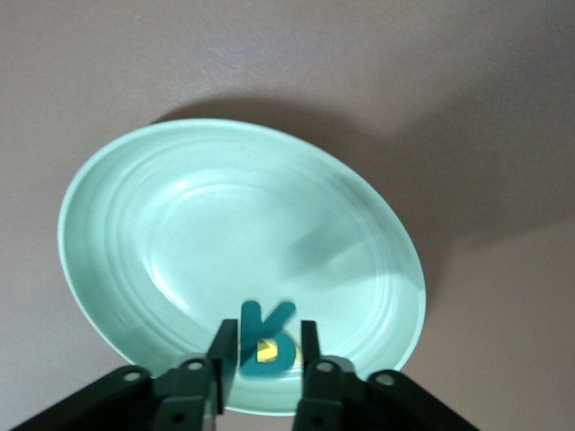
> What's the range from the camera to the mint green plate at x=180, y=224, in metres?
About 0.198 m.
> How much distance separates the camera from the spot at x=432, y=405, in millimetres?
Looks like 98 mm.
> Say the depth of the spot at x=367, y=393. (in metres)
Maybe 0.111 m.
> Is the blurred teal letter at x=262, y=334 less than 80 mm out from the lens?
No.
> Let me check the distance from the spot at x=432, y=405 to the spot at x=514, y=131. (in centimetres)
Approximately 11.9 cm.
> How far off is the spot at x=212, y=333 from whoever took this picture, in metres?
Maybe 0.240 m.
